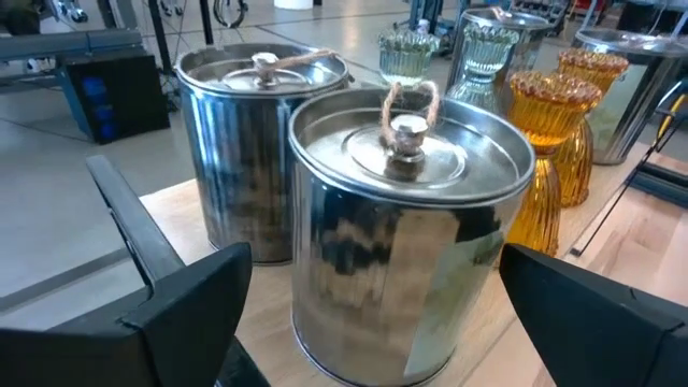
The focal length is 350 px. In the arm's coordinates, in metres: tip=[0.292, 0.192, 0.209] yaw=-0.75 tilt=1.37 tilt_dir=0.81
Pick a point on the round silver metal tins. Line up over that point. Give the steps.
Round silver metal tins: at (409, 247)
Where the gripper would land: (379, 258)
Offset right in the image ≈ 0.006 m
Offset up in the image ≈ -0.007 m (measured in the arm's xy plane; from this camera angle, the point appears above the landing spot)
Image right, in the arm's axes = (cos(yaw), sin(yaw)) = (cos(-0.75), sin(-0.75)) = (0.732, -0.682)
Image up, in the arm's axes = (-sin(yaw), cos(yaw)) = (0.682, 0.732)
Move = offset right * image right + offset up * image up = 0.006 * (0.732, -0.682) + (-0.007) * (0.682, 0.732) = (0.000, -0.009) m
New position = tip + move = (0.292, 0.192) + (0.000, -0.009) = (0.292, 0.183) m
Distance to move = sqrt(0.000^2 + (-0.009)^2) = 0.009 m
Already lined up (within 0.02 m)? 0.009 < 0.02, so yes
